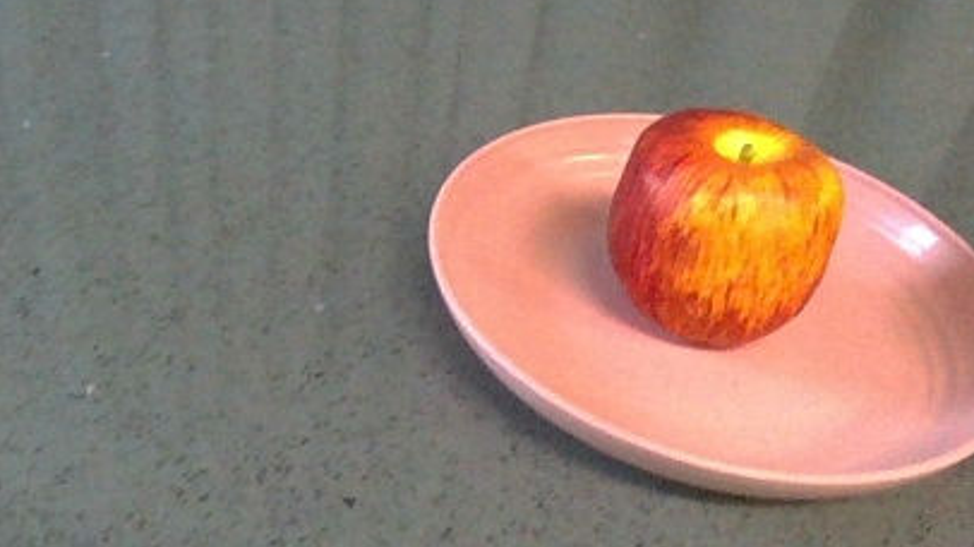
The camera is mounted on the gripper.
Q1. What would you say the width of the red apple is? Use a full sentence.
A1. A gripper closing on the red apple needs an opening of about 6.7cm.

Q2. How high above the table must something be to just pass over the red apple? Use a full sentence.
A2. Measured up from the table, the highest point of the red apple is at 7.1cm.

